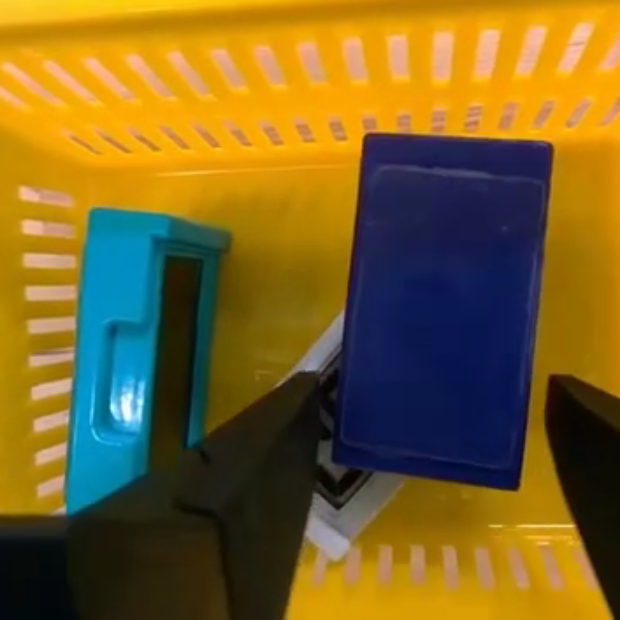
### After exchanging the two side halves of this picture, would the right half contain the dark blue block at <441, 304>?
no

### Is the dark blue block at <441, 304> closer to the left or right edge of the photo?
right

